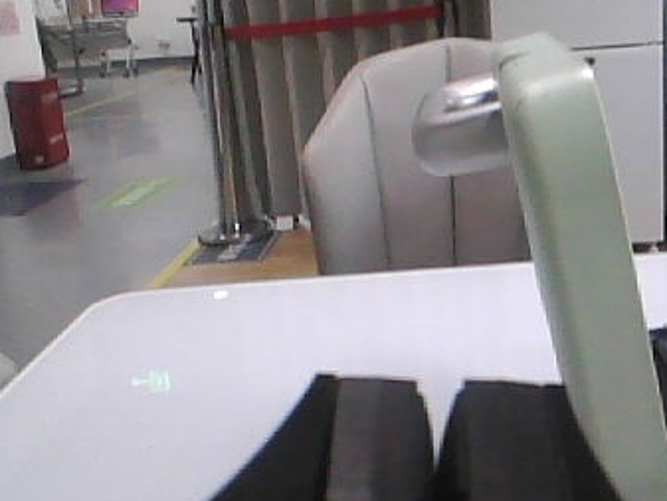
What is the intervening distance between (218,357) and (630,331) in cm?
50.9

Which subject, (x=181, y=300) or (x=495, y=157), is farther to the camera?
(x=181, y=300)

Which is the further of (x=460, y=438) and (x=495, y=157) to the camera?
(x=495, y=157)

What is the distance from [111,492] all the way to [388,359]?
0.766ft

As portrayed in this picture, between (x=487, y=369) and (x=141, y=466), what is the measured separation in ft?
0.808

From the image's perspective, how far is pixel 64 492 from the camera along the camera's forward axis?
602mm

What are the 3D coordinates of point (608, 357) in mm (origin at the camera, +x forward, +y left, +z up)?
(322, -93, -36)

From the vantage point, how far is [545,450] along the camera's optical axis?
98 mm

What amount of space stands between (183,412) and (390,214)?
98.1 cm

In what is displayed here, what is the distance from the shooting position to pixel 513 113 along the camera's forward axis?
320mm

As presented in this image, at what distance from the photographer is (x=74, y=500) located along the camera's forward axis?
1.944ft

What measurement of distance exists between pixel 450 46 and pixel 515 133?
53.31 inches

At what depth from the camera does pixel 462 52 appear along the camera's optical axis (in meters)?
1.634

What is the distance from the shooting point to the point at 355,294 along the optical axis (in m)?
0.902

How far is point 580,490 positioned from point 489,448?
0.011 meters

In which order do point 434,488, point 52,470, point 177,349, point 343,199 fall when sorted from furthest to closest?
point 343,199, point 177,349, point 52,470, point 434,488

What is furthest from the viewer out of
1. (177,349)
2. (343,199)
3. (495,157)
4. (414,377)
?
(343,199)

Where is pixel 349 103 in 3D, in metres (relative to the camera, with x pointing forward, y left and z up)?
(1.594, -0.026, 0.241)

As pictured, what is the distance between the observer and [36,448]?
0.667 meters

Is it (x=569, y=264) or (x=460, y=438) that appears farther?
(x=569, y=264)

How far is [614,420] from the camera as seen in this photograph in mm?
329

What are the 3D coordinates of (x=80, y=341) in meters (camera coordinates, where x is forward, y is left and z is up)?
(0.860, 0.213, -0.077)

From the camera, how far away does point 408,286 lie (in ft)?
2.963
